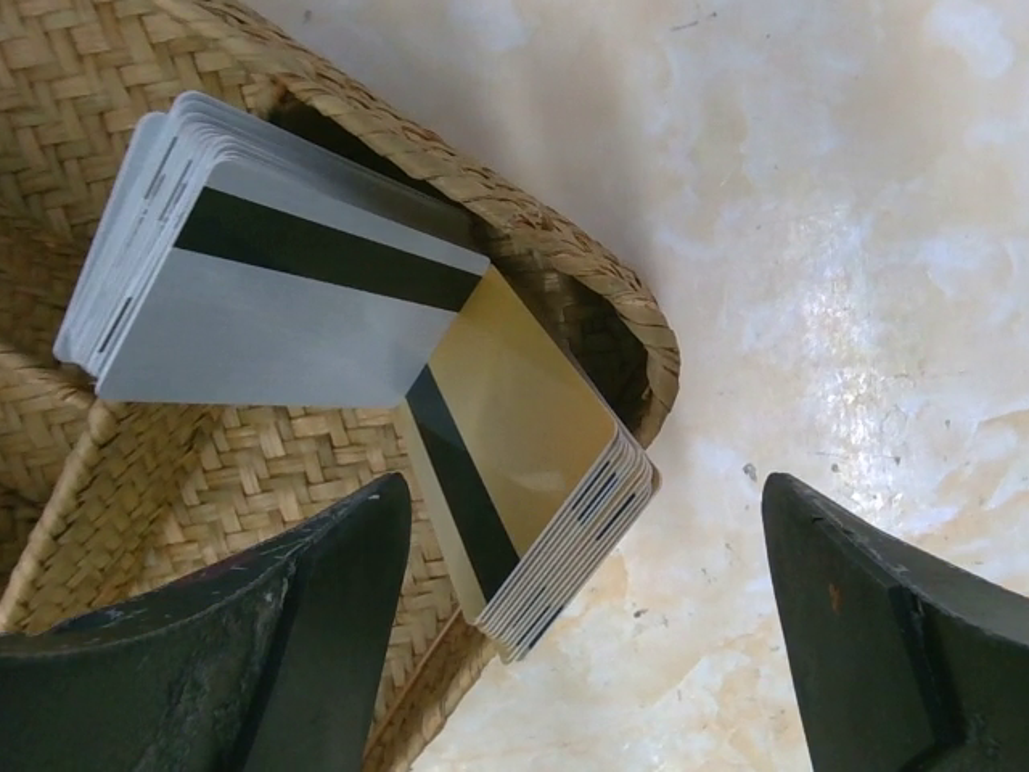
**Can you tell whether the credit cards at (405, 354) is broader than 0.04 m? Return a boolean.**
true

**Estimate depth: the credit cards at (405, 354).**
178 mm

